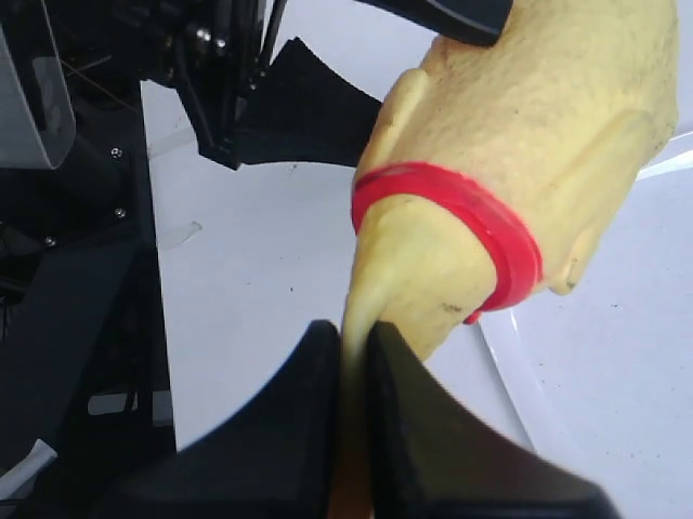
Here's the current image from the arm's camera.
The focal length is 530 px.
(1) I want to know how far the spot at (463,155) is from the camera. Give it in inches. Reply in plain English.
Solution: In this image, the depth of the spot at (463,155) is roughly 5.1 in.
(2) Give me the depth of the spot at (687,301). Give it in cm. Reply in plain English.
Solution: In this image, the depth of the spot at (687,301) is roughly 35.0 cm.
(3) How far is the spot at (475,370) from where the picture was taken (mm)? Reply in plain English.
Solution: The spot at (475,370) lies at roughly 364 mm from the camera.
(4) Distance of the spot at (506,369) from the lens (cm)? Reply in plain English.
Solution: The distance from the camera to the spot at (506,369) is 35.8 cm.
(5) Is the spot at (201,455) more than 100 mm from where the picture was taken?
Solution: No.
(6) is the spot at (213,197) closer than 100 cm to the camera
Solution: Yes.
